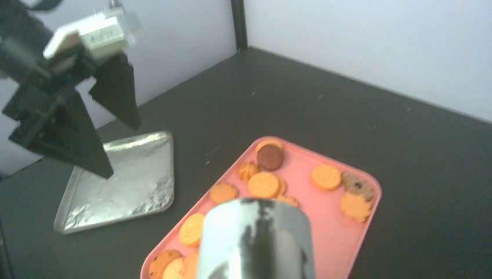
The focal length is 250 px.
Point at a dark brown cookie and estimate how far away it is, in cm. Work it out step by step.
Location: (270, 153)
Endpoints: (257, 157), (283, 157)
Size in the image = 283 - 257 = 26 px
Actual size ≈ 4.3 cm
Distance from the camera = focal length × actual size / size in the image = 250 × 4.3 / 26 = 41.3 cm
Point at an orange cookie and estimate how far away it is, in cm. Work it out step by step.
Location: (190, 231)
Endpoints: (187, 246), (193, 214)
Size in the image = √((193 - 187)² + (246 - 214)²) = 33 px
Actual size ≈ 4.6 cm
Distance from the camera = focal length × actual size / size in the image = 250 × 4.6 / 33 = 34.8 cm
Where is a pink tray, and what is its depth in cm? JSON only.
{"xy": [339, 233], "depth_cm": 33.1}
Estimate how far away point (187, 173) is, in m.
0.442
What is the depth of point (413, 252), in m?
0.307
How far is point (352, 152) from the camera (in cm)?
43.5
